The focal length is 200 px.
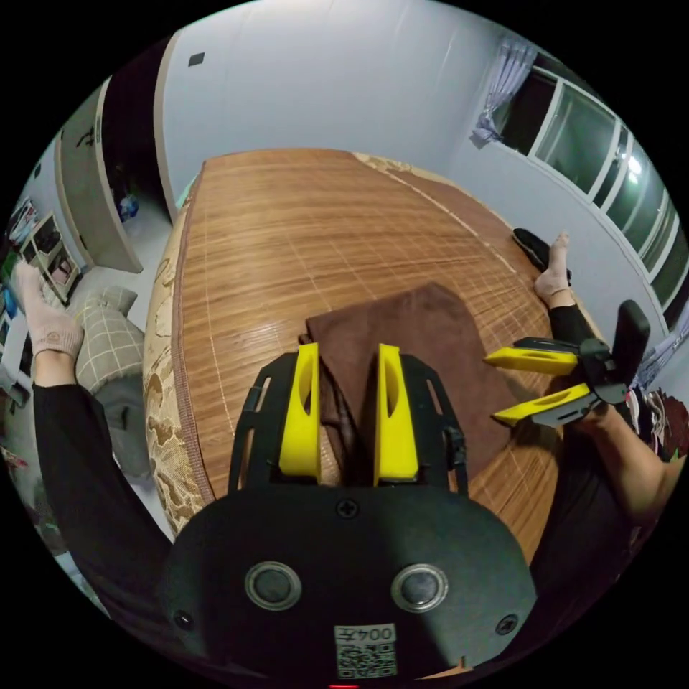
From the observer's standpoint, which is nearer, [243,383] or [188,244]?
[243,383]

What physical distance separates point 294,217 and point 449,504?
18.82 inches

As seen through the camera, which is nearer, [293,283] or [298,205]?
[293,283]

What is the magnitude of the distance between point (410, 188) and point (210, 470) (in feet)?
3.44

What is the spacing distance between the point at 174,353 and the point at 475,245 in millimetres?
759

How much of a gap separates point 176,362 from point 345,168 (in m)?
0.97

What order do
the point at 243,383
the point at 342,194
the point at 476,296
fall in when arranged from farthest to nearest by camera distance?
the point at 342,194
the point at 476,296
the point at 243,383

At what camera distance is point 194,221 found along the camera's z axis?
1.014 feet

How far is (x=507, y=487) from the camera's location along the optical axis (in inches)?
6.85

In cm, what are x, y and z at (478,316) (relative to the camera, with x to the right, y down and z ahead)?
(24.8, -6.5, 33.3)

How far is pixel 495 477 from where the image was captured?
17.8cm

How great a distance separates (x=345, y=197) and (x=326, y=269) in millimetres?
353

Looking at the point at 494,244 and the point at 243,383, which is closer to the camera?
the point at 243,383

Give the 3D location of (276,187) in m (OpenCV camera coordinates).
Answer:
(-0.200, -0.466, 0.446)

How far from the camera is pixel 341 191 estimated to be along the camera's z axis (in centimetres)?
49.6

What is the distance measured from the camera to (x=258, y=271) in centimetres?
26.9

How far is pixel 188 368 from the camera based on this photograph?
0.18 meters

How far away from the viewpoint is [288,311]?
0.806 feet

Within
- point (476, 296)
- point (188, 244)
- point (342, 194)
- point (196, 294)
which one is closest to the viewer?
point (196, 294)

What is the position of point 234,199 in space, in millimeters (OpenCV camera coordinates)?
(-284, -383, 378)

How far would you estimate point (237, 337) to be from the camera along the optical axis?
0.21 metres

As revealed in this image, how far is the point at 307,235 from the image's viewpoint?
1.114 feet

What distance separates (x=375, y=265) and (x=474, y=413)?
0.901 feet
